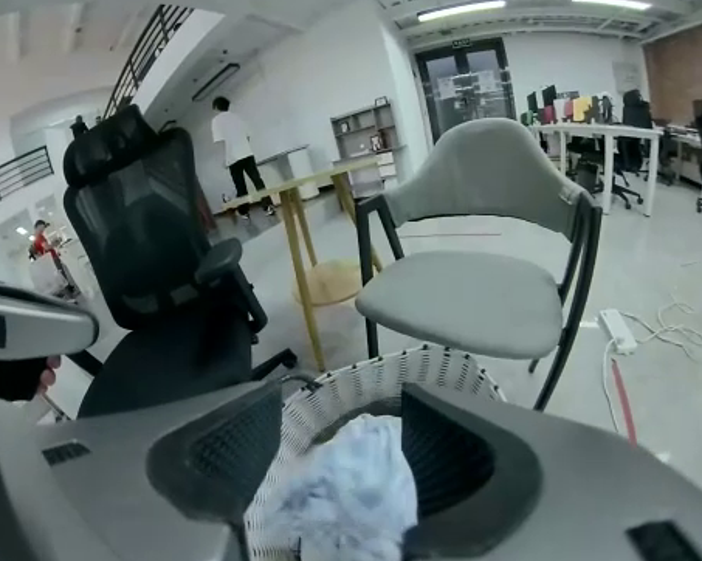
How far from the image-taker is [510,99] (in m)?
3.189

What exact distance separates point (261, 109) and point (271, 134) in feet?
1.463

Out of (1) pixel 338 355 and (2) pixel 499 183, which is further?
(1) pixel 338 355

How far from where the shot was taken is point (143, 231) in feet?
1.871

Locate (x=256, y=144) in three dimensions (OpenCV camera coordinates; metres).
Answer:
(-1.543, -2.226, 3.327)

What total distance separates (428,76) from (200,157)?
4781mm

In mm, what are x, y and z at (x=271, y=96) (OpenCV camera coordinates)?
(-1162, -2735, 2812)

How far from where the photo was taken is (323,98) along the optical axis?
2.628 meters

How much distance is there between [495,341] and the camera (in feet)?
1.120

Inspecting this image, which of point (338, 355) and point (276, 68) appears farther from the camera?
point (276, 68)

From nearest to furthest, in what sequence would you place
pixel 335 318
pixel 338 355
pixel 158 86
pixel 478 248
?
pixel 338 355 < pixel 335 318 < pixel 478 248 < pixel 158 86

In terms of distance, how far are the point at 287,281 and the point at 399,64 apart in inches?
127.14

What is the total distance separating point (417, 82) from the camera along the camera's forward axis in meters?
3.525

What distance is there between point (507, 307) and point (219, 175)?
498.9 centimetres

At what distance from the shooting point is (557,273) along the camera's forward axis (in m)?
1.038

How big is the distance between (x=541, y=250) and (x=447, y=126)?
398.9cm

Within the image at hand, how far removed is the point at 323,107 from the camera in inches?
106.34

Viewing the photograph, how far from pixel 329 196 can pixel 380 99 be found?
1.388m

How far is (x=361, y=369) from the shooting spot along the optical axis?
0.401m

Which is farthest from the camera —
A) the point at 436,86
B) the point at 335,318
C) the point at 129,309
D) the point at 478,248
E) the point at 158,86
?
the point at 436,86

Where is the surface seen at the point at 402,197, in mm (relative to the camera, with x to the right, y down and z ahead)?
(143, -229, 619)

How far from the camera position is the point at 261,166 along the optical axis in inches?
125.43
